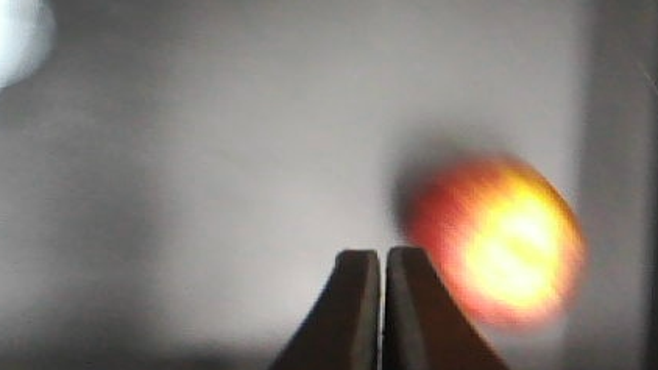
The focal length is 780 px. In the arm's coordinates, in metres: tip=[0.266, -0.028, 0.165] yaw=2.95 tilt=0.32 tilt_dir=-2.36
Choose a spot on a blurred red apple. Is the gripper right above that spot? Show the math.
Blurred red apple: at (495, 239)
Where the gripper would land: (272, 123)
Gap right in the picture ~ 0.085 m
Gap up in the picture ~ -0.039 m
Picture right, in the arm's axes = (cos(yaw), sin(yaw)) = (cos(2.95), sin(2.95)) = (-0.982, 0.190)
Picture up, in the arm's axes = (-sin(yaw), cos(yaw)) = (-0.190, -0.982)
Move = gap right * picture right + gap up * picture up = 0.085 * (-0.982, 0.190) + (-0.039) * (-0.190, -0.982) = (-0.076, 0.054) m
Goal = tip + move = (0.266, -0.028) + (-0.076, 0.054) = (0.190, 0.026) m
Length of the move = sqrt((-0.076)**2 + 0.054**2) = 0.093 m
Lined up (within 0.02 m)? 0.093 >= 0.02, so no
